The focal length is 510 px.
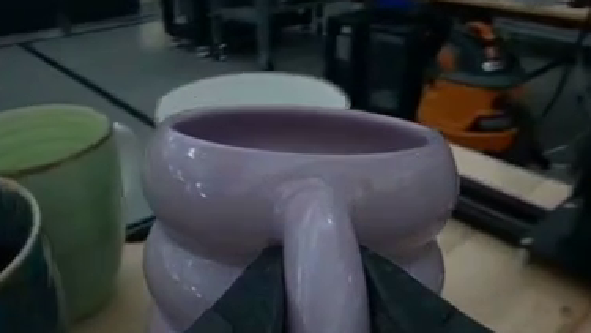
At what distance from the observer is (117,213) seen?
269 mm

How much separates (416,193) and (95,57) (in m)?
4.335

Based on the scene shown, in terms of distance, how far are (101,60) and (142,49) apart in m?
0.409

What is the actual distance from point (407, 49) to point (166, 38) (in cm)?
251.8

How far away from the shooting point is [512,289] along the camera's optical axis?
0.530 meters

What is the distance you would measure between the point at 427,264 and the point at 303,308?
0.212ft

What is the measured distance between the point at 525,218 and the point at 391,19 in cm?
271.6

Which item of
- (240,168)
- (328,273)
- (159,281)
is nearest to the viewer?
(328,273)

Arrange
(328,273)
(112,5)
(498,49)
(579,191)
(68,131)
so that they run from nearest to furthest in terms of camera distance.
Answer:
(328,273) < (68,131) < (579,191) < (498,49) < (112,5)

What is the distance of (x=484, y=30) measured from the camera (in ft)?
8.553

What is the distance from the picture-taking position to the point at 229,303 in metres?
0.075

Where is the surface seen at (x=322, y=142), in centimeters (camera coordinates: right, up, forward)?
(0.9, 0.8, 17.6)

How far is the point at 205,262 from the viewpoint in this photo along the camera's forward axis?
0.403 ft

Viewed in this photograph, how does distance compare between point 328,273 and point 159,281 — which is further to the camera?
point 159,281

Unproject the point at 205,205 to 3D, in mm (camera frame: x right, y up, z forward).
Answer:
(-20, -9, 111)

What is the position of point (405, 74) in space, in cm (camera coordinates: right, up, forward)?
(62.2, 51.6, 293.9)

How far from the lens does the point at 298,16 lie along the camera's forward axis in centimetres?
441.5

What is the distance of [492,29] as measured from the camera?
8.708ft

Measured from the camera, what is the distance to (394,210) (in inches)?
4.52

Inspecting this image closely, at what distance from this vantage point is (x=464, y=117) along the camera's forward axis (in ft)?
8.399

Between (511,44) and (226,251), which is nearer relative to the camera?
(226,251)

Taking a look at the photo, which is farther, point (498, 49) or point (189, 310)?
point (498, 49)

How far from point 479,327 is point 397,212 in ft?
0.156
